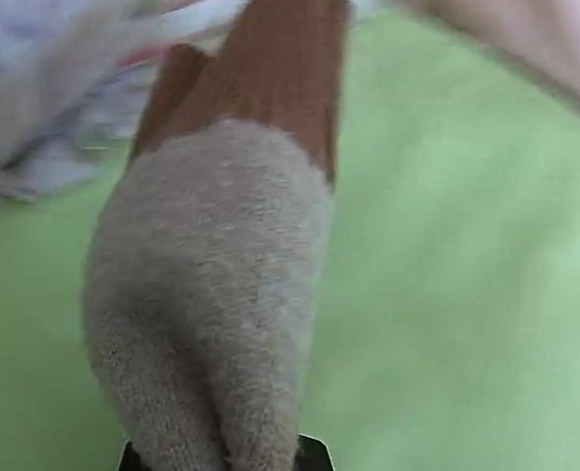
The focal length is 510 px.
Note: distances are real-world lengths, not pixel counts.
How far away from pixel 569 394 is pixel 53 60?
0.730ft

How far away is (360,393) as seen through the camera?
0.16 m

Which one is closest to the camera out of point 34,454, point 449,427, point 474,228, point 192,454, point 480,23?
point 192,454

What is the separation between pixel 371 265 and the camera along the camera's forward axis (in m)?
0.19

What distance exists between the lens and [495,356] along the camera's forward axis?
18.0 centimetres

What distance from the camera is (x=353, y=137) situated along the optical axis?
221mm

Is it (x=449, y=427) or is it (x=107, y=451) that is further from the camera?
(x=449, y=427)

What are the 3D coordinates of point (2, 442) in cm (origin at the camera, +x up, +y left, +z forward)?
(-6.1, 8.3, 12.3)

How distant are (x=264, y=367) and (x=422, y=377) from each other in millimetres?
108

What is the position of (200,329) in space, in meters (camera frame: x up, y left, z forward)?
(-0.015, 0.014, 0.080)

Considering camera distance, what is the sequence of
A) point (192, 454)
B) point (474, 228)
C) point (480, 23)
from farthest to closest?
point (480, 23)
point (474, 228)
point (192, 454)

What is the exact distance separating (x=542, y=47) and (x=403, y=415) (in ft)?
0.71

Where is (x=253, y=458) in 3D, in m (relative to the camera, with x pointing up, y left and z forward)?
(-0.035, 0.005, 0.074)

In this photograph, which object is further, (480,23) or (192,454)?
(480,23)

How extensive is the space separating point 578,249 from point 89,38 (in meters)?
0.23

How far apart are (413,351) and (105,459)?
0.357ft

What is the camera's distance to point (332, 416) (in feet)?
0.51

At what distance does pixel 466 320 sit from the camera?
185 mm

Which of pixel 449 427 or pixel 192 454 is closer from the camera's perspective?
pixel 192 454

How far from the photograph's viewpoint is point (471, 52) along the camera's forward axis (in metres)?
0.28

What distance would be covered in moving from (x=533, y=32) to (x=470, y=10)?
1.49 inches

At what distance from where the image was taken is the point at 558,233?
0.22m

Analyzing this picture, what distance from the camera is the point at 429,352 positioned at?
0.576ft
